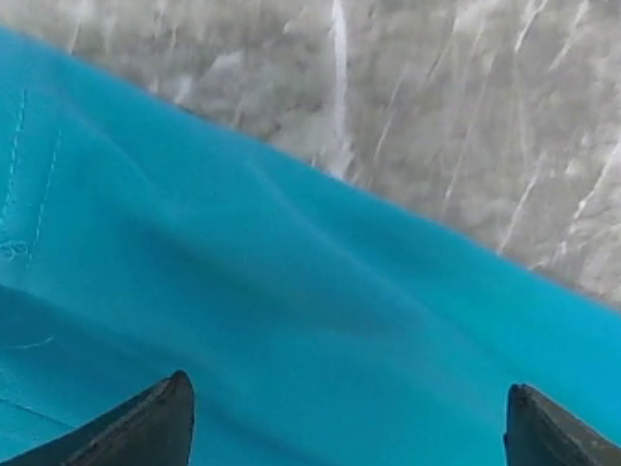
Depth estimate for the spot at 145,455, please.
11.9 cm
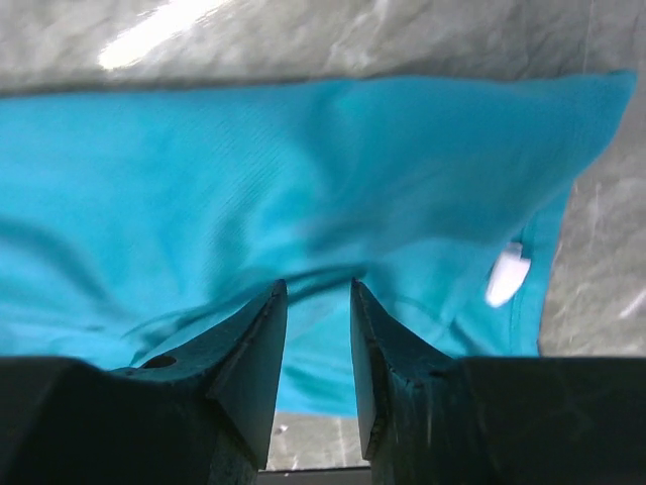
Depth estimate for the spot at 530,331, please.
19.6 cm
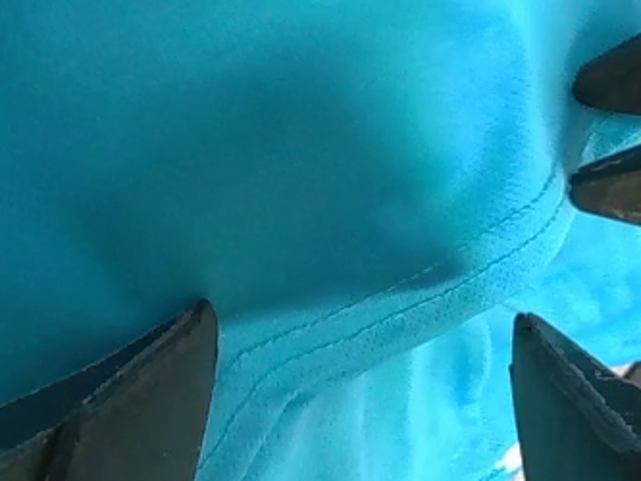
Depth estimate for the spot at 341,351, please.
16.7 cm
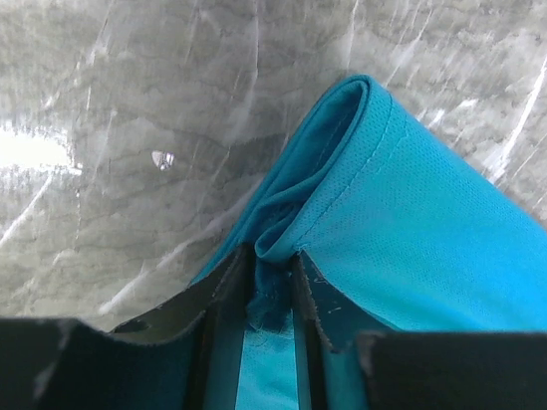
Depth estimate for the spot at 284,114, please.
13.4 cm
